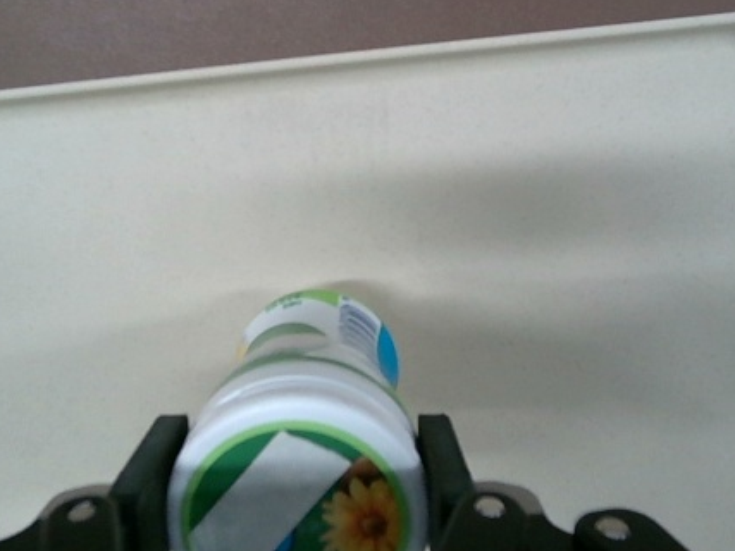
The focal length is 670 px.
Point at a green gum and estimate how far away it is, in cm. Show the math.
Position in the image: (300, 488)
Opposite edges: (176, 457), (419, 457)
Span in the image = 419 - 176 = 243 px
Real span ≈ 4.8 cm
Distance from the camera = focal length × real span / span in the image = 670 × 4.8 / 243 = 13.2 cm
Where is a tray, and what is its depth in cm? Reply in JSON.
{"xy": [615, 245], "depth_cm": 23.6}
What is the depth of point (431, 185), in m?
0.23
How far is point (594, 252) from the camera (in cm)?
23.7
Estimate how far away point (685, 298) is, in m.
0.24
